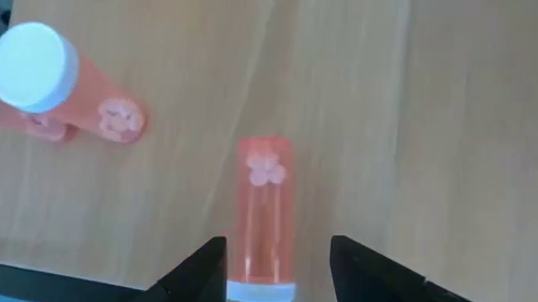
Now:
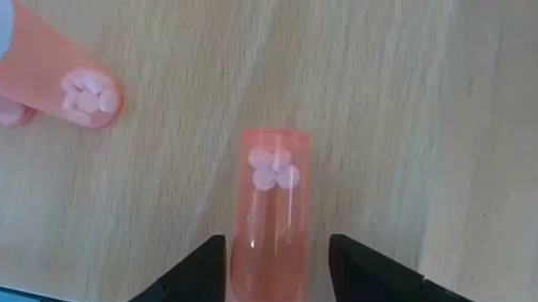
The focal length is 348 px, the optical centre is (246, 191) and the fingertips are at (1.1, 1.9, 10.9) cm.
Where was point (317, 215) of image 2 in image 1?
[301, 204]
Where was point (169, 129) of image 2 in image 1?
[181, 141]
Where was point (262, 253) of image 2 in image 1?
[257, 236]
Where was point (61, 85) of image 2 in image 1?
[99, 111]
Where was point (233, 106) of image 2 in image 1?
[233, 120]
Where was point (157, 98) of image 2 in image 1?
[173, 115]
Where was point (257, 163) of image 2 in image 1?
[252, 165]
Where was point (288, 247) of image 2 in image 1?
[277, 230]
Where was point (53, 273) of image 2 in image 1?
[89, 261]
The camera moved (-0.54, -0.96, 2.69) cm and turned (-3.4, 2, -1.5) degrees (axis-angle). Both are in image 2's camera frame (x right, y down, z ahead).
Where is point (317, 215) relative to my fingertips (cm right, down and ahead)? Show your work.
In image 1: (301, 204)
Lens distortion: small
With the camera's turn undone = (301, 204) rotated by (3.4, -2, 1.5) degrees = (288, 185)
Parallax in y = 185 - 215 = -30 px
Pixels from centre = 185 - 191 = -6 px
Depth = (focal length * move down - pixels from centre * move ahead) / parallax = (348 * (-0.96) - (-6) * 2.69) / (-30) = (-334.08 - (-16.14)) / (-30) = -317.94 / (-30) = 10.6 cm
Right of the camera = (x - centre x) * depth / focal length = (317 - 246) * 10.6 / 348 = 2.2 cm
Down from the camera = (y - centre y) * depth / focal length = (215 - 191) * 10.6 / 348 = 0.7 cm
From the fingertips = (right, down, depth) - fingertips = (2.2, 0.7, 10.6) - (1.1, 1.9, 10.9) = (1.1, -1.2, -0.3) cm
Between the fingers? maybe
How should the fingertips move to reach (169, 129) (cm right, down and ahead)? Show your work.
In image 1: (181, 141)
Lens distortion: small
With the camera's turn undone = (181, 141) rotated by (3.4, -2, 1.5) degrees = (169, 117)
Parallax in y = 117 - 129 = -12 px
Pixels from centre = 117 - 191 = -74 px
Depth = (focal length * move down - pixels from centre * move ahead) / parallax = (348 * (-0.96) - (-74) * 2.69) / (-12) = (-334.08 - (-199.06)) / (-12) = -135.02 / (-12) = 11.3 cm
Right of the camera = (x - centre x) * depth / focal length = (169 - 246) * 11.3 / 348 = -2.5 cm
Down from the camera = (y - centre y) * depth / focal length = (129 - 191) * 11.3 / 348 = -2.0 cm
From the fingertips = (right, down, depth) - fingertips = (-2.5, -2.0, 11.3) - (1.1, 1.9, 10.9) = (-3.6, -3.9, 0.4) cm
Between the fingers? no
